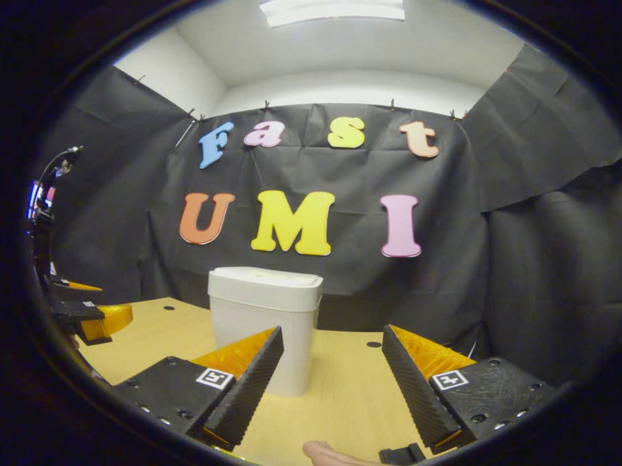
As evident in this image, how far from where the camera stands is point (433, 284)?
71.6 cm

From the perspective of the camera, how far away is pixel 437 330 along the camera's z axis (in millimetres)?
660

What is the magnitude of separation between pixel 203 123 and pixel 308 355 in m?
1.67

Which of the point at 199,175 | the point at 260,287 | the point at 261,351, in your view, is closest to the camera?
the point at 261,351

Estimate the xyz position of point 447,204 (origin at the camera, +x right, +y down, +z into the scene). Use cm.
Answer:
(59.8, -15.0, 76.3)

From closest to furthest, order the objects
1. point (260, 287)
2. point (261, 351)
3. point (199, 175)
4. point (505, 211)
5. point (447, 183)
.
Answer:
1. point (261, 351)
2. point (260, 287)
3. point (505, 211)
4. point (447, 183)
5. point (199, 175)

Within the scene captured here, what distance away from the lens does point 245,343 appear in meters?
0.12

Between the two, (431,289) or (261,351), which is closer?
(261,351)

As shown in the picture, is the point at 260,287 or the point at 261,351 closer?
the point at 261,351

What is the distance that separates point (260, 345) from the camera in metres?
0.12

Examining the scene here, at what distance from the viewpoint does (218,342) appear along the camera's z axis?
0.31 metres

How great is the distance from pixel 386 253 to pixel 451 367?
0.75 meters

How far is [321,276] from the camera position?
0.82 metres

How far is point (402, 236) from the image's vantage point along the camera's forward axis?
77.2cm

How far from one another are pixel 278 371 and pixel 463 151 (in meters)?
1.23

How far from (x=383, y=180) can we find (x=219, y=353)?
935mm

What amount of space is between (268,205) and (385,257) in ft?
1.90

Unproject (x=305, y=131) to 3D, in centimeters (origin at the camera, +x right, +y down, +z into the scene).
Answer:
(-4.8, -63.7, 102.0)

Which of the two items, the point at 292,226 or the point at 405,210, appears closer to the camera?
the point at 405,210

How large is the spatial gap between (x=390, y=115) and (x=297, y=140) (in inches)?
22.50

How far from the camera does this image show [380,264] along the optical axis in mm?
778

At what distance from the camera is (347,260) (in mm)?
815

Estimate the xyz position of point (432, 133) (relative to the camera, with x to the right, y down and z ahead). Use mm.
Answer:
(627, -627, 844)
